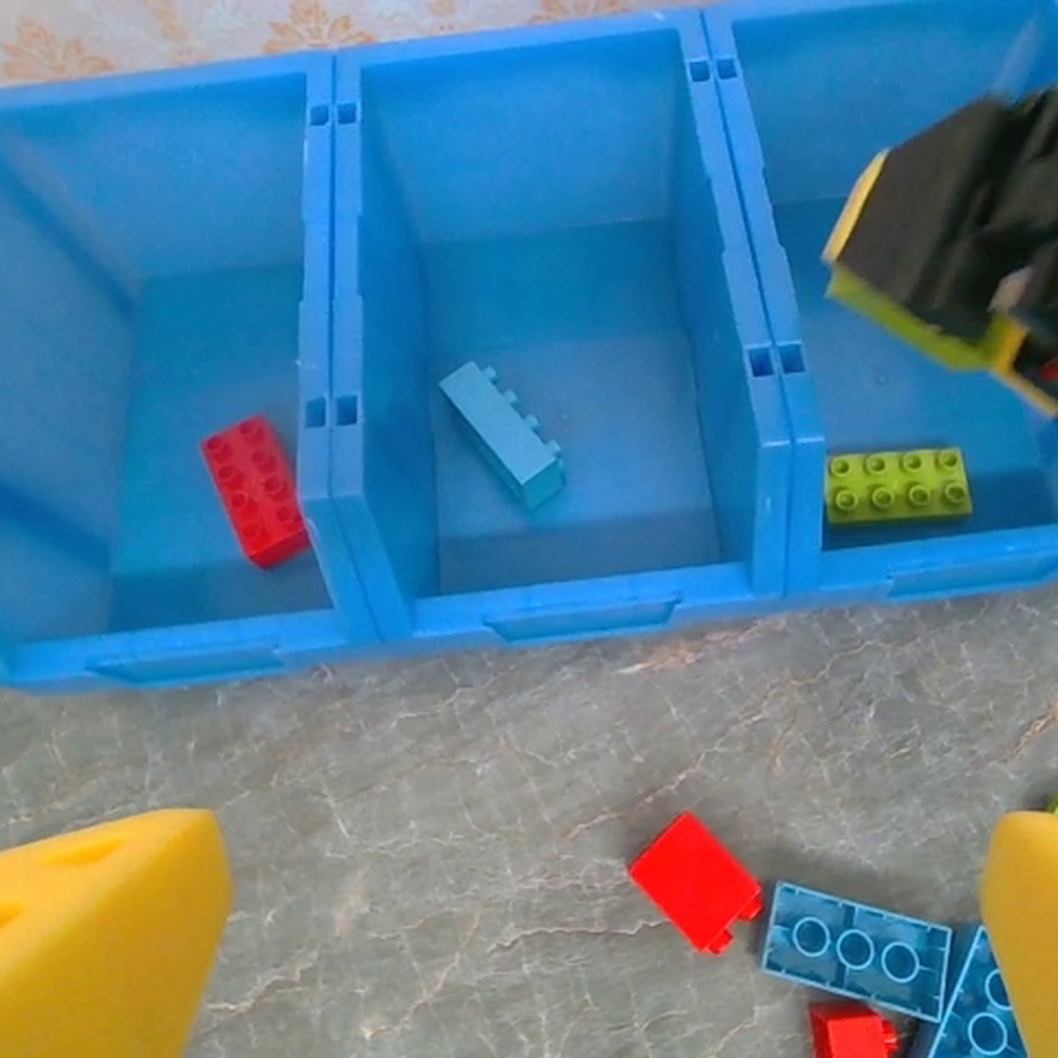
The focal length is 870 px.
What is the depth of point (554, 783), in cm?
35.8
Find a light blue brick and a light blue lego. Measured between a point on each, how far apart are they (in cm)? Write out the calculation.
Light blue brick: at (981, 1026), depth ≈ 30.2 cm
Light blue lego: at (878, 957), depth ≈ 31.3 cm
Difference across the image ≈ 3.8 cm
Depth difference = 31.3 − 30.2 = 1.1 cm
Total distance = √(difference across the image² + depth difference²) = √(3.8² + 1.1²) = 4.0 cm
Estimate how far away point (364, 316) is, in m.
0.315
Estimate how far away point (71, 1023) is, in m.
0.068
